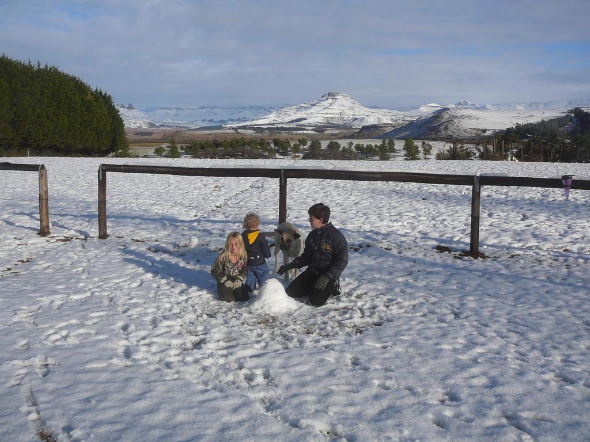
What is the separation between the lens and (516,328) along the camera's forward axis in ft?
16.1

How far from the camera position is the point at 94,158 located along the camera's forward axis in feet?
104

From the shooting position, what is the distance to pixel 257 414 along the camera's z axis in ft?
11.4

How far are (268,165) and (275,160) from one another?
320 inches

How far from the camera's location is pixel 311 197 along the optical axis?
46.3 feet

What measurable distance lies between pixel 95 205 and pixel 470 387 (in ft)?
36.9

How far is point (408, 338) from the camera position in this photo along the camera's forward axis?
4.71 m

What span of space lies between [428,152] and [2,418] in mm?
57125

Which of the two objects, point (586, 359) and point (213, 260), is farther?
point (213, 260)

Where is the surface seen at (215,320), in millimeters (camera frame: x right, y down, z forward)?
(-824, 1033, 5242)

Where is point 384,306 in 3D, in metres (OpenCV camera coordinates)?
(0.98, 0.95, 5.61)

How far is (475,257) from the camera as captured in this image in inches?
297

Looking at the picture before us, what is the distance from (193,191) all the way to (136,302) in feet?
32.1

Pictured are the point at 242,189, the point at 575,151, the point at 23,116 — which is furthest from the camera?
the point at 575,151

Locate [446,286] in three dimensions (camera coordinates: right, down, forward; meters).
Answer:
(1.87, 0.81, 6.26)

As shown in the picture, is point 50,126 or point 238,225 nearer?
point 238,225

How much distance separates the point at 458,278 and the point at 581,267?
1860 millimetres

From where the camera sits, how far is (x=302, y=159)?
3494 cm

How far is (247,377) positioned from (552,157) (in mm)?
45688

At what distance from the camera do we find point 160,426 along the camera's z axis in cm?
331

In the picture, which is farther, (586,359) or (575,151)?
(575,151)

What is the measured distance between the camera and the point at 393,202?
12836 millimetres

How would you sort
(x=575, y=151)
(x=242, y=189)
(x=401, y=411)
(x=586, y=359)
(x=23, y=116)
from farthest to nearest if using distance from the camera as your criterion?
(x=575, y=151) > (x=23, y=116) > (x=242, y=189) > (x=586, y=359) > (x=401, y=411)
